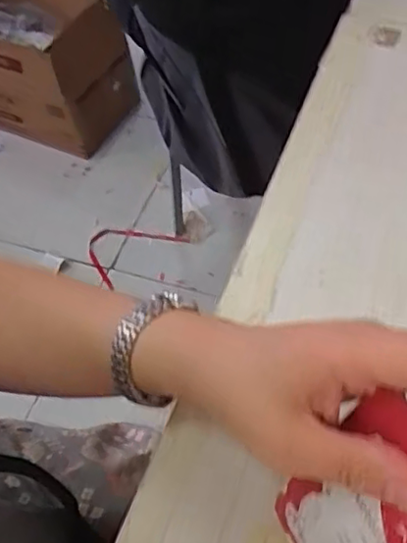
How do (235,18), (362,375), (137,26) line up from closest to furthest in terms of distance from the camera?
(362,375) < (235,18) < (137,26)

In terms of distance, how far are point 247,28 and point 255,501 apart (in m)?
0.611

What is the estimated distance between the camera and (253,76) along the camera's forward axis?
0.805 m

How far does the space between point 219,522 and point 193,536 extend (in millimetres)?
14

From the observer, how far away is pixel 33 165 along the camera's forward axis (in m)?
1.563

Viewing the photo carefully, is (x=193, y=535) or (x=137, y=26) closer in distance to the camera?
(x=193, y=535)

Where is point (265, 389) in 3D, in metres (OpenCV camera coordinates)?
(0.024, 0.046, 0.240)

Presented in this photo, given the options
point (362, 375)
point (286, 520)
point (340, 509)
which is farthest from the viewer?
point (286, 520)

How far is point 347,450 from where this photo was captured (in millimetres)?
217

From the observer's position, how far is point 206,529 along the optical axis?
12.24 inches

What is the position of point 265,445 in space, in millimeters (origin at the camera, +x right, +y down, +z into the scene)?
(24, 68, 240)

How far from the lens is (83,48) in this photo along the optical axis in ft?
5.102

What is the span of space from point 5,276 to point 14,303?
21 mm

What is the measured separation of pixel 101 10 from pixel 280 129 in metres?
0.812

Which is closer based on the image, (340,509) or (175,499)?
(340,509)

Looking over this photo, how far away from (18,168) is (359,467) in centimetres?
149.1

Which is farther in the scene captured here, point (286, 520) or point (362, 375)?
point (286, 520)

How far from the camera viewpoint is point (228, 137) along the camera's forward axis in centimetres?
92.7

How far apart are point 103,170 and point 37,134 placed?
0.198 metres

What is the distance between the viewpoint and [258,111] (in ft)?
2.786

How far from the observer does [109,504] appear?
490 millimetres

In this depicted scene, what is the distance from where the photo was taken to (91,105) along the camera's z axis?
161.9cm

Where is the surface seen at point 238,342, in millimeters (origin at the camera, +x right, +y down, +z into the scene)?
(16, 31, 271)
